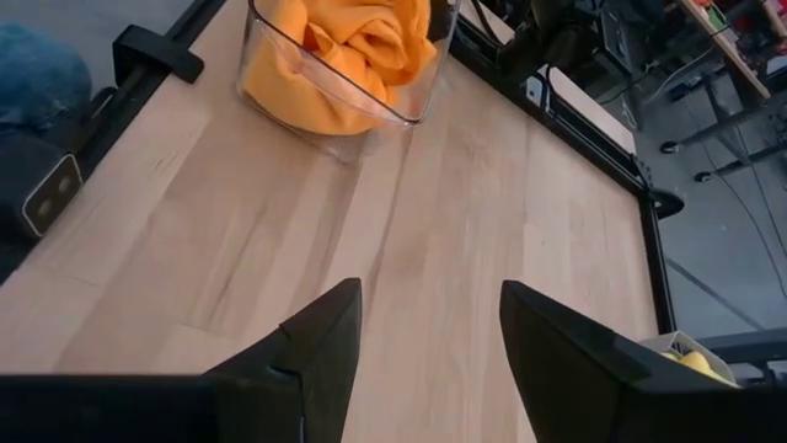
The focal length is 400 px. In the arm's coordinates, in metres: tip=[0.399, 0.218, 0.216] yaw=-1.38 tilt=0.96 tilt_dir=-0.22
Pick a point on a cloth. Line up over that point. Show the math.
Cloth: pixel (44, 75)
Where the gripper would land: (256, 379)
Offset right in the image ~ -0.175 m
Offset up in the image ~ 0.179 m
Image right, in the arm's axes = (cos(yaw), sin(yaw)) = (cos(-1.38), sin(-1.38)) = (0.190, -0.982)
Image up, in the arm's axes = (-sin(yaw), cos(yaw)) = (0.982, 0.190)
Move = offset right * image right + offset up * image up = -0.175 * (0.190, -0.982) + 0.179 * (0.982, 0.190) = (0.143, 0.206) m
Target = tip + move = (0.399, 0.218) + (0.143, 0.206) = (0.542, 0.424) m
Distance to move = sqrt(0.143**2 + 0.206**2) = 0.251 m
Lined up to begin with (within 0.02 m)? 0.251 >= 0.02, so no
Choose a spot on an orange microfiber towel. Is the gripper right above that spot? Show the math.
Orange microfiber towel: pixel (364, 35)
Where the gripper would land: (256, 379)
Offset right in the image ~ 0.032 m
Offset up in the image ~ 0.292 m
Image right, in the arm's axes = (cos(yaw), sin(yaw)) = (cos(-1.38), sin(-1.38)) = (0.190, -0.982)
Image up, in the arm's axes = (-sin(yaw), cos(yaw)) = (0.982, 0.190)
Move = offset right * image right + offset up * image up = 0.032 * (0.190, -0.982) + 0.292 * (0.982, 0.190) = (0.293, 0.024) m
Target = tip + move = (0.399, 0.218) + (0.293, 0.024) = (0.692, 0.242) m
Distance to move = sqrt(0.293**2 + 0.024**2) = 0.294 m
Lined up (within 0.02 m)? 0.294 >= 0.02, so no
